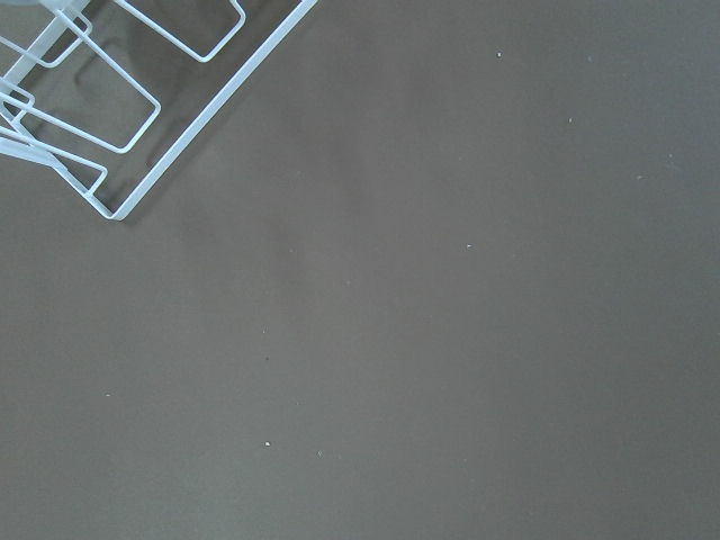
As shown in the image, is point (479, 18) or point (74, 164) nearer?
point (479, 18)

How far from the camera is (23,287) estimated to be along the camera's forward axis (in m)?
0.39

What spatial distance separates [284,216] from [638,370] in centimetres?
26.5

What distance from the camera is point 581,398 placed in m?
0.36

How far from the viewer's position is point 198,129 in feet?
1.23

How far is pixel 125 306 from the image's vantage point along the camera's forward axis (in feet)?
1.25

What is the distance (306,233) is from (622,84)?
0.24m

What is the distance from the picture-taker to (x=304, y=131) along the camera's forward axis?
0.37 m

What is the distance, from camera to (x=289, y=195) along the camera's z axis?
1.214 ft

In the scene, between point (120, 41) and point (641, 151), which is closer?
point (641, 151)

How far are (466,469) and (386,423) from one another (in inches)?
2.50

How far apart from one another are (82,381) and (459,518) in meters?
0.29

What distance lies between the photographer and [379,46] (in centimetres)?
36.3

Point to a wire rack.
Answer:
(102, 101)

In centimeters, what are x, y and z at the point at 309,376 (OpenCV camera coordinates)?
(-3.6, 7.3, 37.1)

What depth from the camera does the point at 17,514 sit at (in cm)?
39.1

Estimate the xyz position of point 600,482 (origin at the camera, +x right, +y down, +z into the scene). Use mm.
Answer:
(164, 143, 356)
